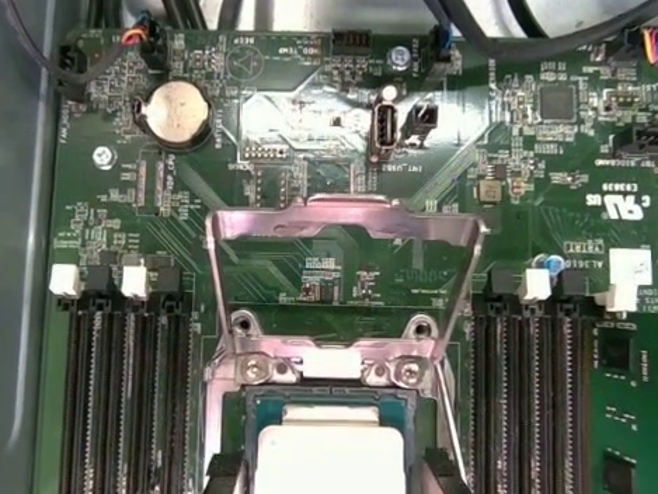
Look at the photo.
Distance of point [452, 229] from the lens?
17.8 cm

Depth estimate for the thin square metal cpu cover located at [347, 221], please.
17.7 cm

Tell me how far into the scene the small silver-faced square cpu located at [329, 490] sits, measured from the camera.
15.9 cm

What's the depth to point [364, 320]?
17.4 cm

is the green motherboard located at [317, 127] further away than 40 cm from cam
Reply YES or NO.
NO

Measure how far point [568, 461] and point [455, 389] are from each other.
3.9 cm

